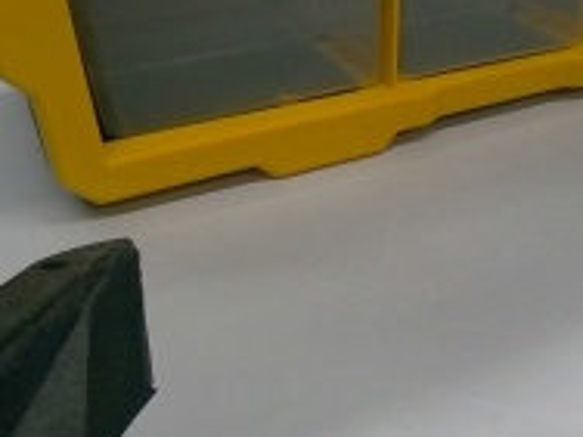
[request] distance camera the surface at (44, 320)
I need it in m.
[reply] Around 0.074 meters.
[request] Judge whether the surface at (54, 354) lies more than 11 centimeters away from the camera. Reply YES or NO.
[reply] NO
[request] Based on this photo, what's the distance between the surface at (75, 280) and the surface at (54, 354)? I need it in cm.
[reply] Best guess: 1.0 centimeters.
